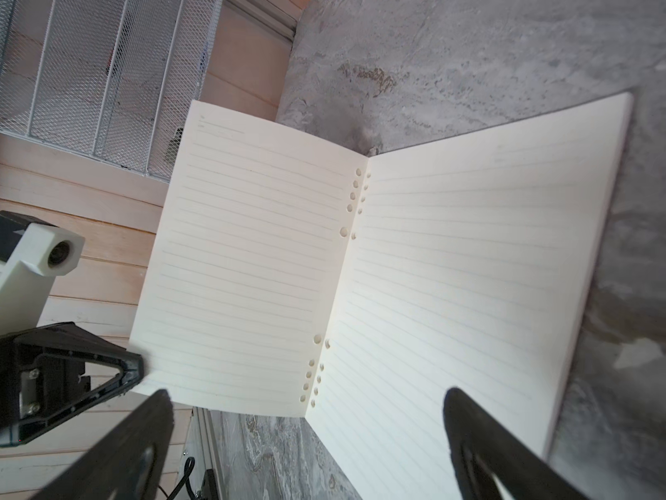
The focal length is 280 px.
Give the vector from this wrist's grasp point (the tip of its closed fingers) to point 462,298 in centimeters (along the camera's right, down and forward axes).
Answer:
(7.5, -2.6, 5.8)

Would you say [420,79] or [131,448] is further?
[420,79]

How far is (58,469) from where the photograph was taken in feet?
1.576

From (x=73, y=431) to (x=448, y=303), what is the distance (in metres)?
0.698

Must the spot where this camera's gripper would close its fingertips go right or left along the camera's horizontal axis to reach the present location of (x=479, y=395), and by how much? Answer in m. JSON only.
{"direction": "right", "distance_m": 0.076}

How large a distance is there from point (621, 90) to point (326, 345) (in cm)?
22.1

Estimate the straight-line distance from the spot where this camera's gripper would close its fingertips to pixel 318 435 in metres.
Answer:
0.167

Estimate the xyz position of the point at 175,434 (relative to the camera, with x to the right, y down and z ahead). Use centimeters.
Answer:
(-34.5, 37.4, 58.5)

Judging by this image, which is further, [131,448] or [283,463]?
[283,463]

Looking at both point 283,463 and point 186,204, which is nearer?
point 186,204

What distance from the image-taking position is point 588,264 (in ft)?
0.377

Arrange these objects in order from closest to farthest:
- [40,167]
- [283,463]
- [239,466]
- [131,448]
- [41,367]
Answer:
[131,448] → [41,367] → [283,463] → [239,466] → [40,167]

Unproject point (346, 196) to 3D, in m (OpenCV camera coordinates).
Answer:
(0.011, -0.043, 0.239)

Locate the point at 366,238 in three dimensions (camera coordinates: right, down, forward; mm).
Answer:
(26, -9, 228)

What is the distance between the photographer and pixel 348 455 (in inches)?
7.94

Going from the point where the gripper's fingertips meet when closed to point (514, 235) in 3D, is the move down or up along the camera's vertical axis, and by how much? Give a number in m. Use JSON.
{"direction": "up", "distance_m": 0.056}

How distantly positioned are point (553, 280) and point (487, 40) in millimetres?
134

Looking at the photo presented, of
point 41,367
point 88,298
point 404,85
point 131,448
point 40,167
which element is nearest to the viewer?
point 131,448

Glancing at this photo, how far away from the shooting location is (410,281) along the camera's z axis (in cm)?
18.4

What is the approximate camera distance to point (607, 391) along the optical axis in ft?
0.345

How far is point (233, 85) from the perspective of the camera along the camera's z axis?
539 millimetres

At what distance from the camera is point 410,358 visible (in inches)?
6.86

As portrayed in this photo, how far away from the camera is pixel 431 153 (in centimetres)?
18.9

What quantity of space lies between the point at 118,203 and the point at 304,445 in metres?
0.468

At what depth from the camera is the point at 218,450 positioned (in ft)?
1.420

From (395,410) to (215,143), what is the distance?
210 millimetres

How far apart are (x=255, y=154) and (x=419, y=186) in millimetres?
123
